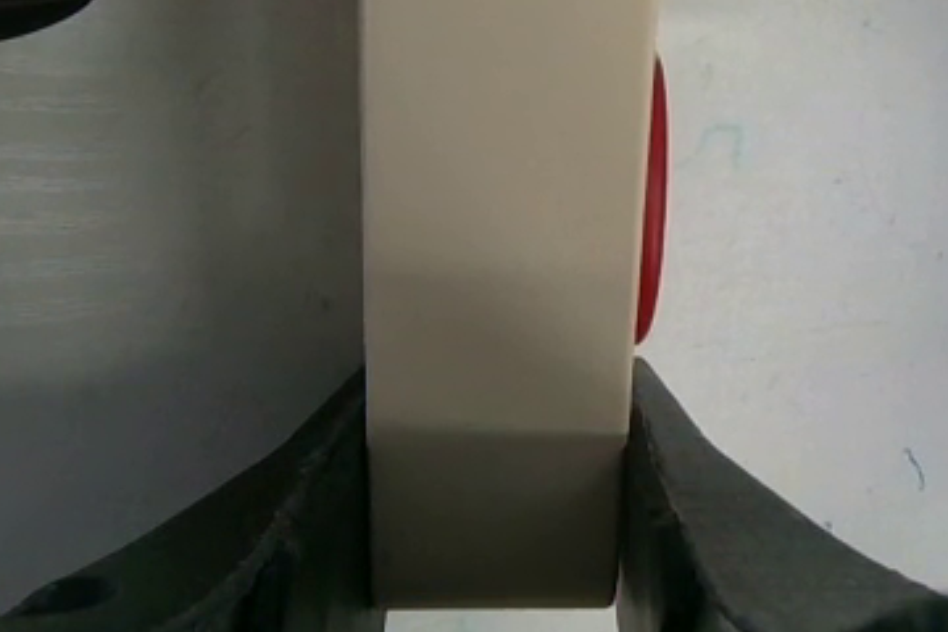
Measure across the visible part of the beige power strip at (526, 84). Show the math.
Physical size ≈ 2.7 cm
Opposite edges: (364, 84), (649, 84)
Size in the image = 649 − 364 = 285 px
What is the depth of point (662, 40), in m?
0.17
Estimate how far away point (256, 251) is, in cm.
13.1
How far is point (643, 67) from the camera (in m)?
0.10
